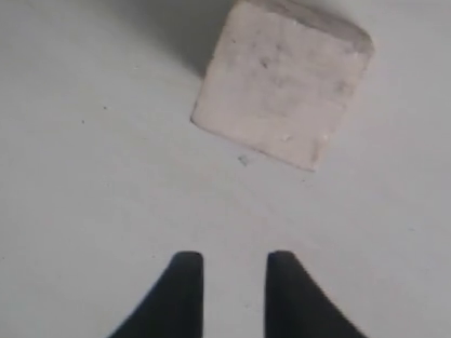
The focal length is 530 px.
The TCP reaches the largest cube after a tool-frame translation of 0.016 meters to the right, 0.042 meters up and 0.038 meters forward.
